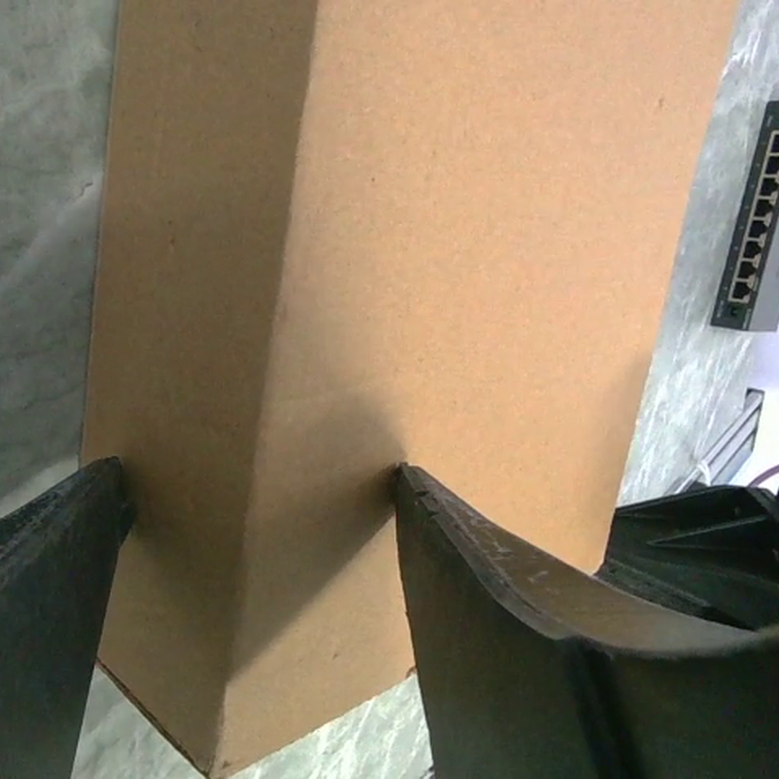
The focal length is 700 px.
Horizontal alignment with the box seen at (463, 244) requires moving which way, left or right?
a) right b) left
a
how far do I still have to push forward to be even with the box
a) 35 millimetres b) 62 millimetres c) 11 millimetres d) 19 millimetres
a
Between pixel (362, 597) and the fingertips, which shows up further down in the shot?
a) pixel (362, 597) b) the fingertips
a
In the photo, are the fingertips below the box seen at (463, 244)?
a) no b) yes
b
